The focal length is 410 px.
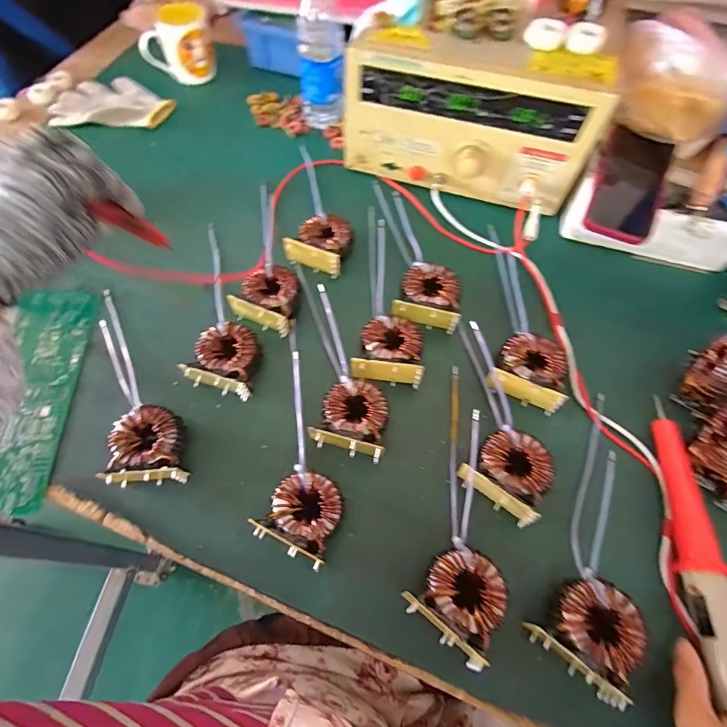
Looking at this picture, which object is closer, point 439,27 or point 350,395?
point 350,395

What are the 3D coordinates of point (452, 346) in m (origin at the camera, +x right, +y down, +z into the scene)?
(0.106, -0.019, 0.505)

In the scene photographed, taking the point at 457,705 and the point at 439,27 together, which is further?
the point at 439,27

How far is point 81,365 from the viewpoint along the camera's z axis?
0.464 metres

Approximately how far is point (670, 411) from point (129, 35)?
1.143 meters

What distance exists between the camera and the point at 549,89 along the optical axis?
0.487 m

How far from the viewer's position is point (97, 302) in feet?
1.665

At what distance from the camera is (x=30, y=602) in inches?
39.87

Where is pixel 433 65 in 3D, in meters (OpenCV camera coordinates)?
(0.080, -0.354, 0.506)

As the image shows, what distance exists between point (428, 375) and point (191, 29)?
0.723 meters

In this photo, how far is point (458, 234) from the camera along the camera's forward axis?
60.2cm

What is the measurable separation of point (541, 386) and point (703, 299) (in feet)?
0.919

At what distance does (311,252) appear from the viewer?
0.526m

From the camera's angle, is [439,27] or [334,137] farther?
[334,137]

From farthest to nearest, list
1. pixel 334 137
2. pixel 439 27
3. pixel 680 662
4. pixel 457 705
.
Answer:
pixel 334 137
pixel 439 27
pixel 457 705
pixel 680 662

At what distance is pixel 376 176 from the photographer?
0.648 m

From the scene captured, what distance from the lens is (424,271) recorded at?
512 mm

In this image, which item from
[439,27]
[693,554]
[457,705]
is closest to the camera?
[693,554]

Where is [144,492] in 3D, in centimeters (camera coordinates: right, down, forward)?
(-22.7, 13.4, 40.1)

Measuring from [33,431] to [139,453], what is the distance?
0.145 meters

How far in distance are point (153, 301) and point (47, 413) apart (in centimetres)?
18.4

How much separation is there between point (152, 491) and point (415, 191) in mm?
534

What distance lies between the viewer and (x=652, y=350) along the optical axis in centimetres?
53.2
